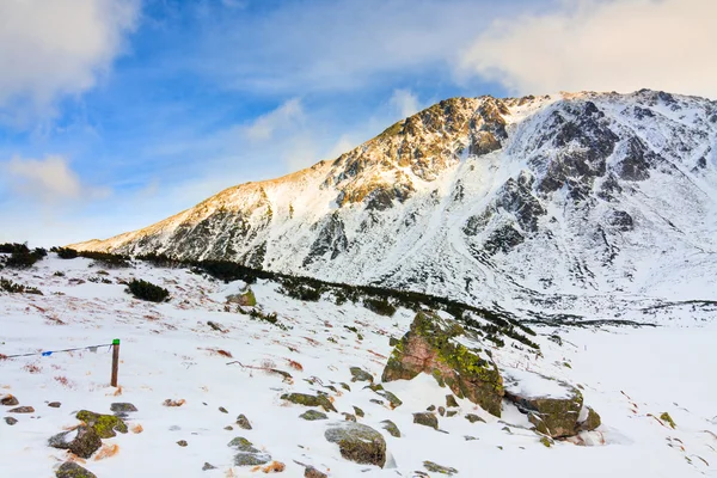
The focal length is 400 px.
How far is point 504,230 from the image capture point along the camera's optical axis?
67750 millimetres

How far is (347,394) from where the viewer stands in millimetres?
7605

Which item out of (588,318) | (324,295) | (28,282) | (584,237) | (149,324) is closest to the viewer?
(149,324)

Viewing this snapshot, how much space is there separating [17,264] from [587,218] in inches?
2957

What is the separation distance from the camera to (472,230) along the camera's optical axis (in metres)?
68.7

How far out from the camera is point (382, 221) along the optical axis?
77312mm

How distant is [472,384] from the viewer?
8719 mm

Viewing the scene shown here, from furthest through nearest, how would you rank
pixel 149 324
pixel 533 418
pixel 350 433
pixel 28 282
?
pixel 28 282
pixel 149 324
pixel 533 418
pixel 350 433

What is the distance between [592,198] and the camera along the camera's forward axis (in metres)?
72.8

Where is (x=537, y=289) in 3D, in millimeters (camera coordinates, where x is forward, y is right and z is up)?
(54625, 24255, -6895)

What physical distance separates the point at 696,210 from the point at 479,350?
264 feet

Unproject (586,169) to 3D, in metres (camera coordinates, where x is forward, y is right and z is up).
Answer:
(78.88, 44.63, 13.70)

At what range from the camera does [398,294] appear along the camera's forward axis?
83.0ft

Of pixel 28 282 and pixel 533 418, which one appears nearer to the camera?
pixel 533 418

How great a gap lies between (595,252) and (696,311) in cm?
2641

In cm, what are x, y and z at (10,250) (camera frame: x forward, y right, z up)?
(1645, -1424, -46)

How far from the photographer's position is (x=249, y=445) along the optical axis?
4.61m

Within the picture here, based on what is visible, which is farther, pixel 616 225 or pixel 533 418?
pixel 616 225

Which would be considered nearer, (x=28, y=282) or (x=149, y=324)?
(x=149, y=324)

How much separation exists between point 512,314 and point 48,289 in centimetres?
4040

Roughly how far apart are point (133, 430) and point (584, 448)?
7.41 m

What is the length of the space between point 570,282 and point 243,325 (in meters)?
54.8

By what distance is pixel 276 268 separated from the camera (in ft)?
230
